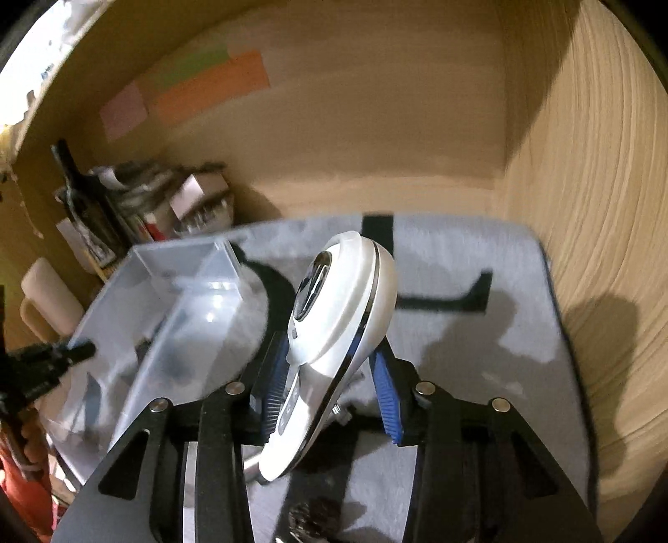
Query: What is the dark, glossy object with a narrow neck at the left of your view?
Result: It looks like a dark glass bottle, such as a wine bottle.
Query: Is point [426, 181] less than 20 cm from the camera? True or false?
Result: False.
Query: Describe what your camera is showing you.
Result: Black gripper fingers with blue pads are around a glossy white handheld device above a grey cloth, with a clear plastic container, a dark bottle and some clutter to the left, all against light wooden panels.
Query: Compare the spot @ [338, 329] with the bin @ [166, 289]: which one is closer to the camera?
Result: spot @ [338, 329]
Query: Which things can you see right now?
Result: I can see a white handheld device, a clear plastic container, a dark bottle, a grey cloth with black markings, coloured paper notes on a wooden panel, and black gripper fingers with blue pads.
